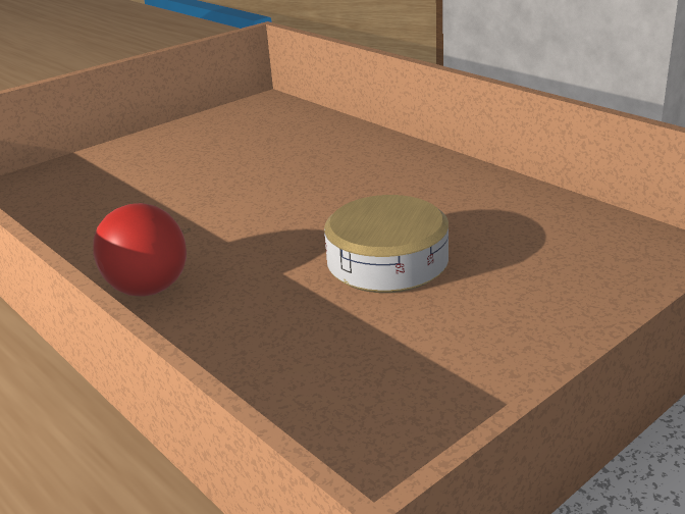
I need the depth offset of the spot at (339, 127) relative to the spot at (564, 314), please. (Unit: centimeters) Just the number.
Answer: 30.1
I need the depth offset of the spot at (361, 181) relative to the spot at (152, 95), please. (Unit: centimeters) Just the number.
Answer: -13.2
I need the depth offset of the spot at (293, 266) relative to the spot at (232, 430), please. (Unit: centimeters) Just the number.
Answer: 23.9
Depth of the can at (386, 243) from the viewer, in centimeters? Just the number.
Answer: 53.2
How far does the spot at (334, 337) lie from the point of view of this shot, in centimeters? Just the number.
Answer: 50.6
